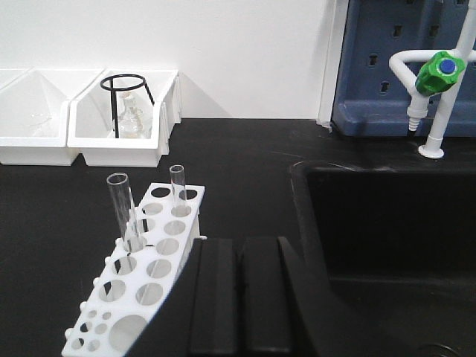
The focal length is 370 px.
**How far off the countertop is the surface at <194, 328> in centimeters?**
29.6 cm

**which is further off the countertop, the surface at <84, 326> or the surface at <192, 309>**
The surface at <192, 309>

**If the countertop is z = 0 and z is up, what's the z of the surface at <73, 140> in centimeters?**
6.1 cm

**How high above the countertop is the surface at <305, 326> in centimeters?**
29.8 cm

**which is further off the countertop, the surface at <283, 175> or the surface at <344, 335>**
The surface at <344, 335>

